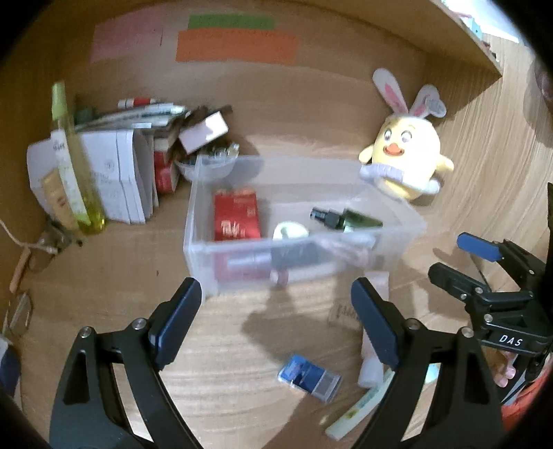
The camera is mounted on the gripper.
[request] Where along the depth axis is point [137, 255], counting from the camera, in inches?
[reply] 8.5 inches
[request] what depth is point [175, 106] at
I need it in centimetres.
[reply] 22.9 centimetres
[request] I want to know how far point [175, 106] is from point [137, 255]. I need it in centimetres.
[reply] 19.7 centimetres
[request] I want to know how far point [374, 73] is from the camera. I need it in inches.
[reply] 12.6 inches
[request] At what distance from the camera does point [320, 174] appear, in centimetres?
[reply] 31.5 centimetres
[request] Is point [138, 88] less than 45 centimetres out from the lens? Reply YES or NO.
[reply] YES
